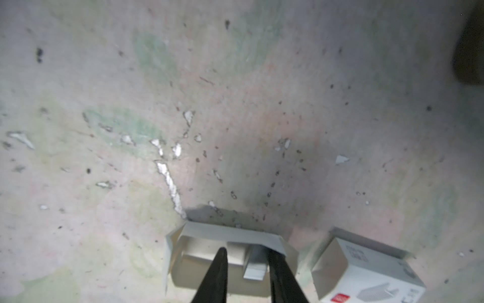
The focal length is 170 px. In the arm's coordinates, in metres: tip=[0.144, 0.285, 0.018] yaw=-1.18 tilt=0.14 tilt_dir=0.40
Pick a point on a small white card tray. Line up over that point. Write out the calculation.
Small white card tray: at (230, 234)
Going straight down, the gripper lands at: (244, 256)
Gap right in the image ≈ -0.008 m
Gap up in the image ≈ 0.012 m
Image right, in the arm's axes = (cos(yaw), sin(yaw)) = (cos(-1.18), sin(-1.18)) = (0.381, -0.925)
Image up, in the arm's axes = (-sin(yaw), cos(yaw)) = (0.925, 0.381)
Move = gap right × image right + gap up × image up = -0.008 × (0.381, -0.925) + 0.012 × (0.925, 0.381) = (0.008, 0.012) m
Goal = tip + move = (0.144, 0.285) + (0.008, 0.012) = (0.152, 0.297) m
Distance to move = √(0.008² + 0.012²) = 0.014 m
Lined up already (within 0.02 m)? 0.014 < 0.02, so yes
